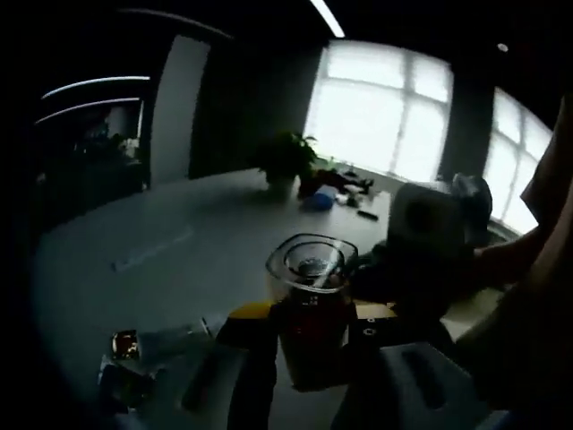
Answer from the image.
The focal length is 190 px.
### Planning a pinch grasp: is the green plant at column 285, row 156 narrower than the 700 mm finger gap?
Yes.

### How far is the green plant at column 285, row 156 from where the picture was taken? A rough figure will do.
Roughly 905 mm.

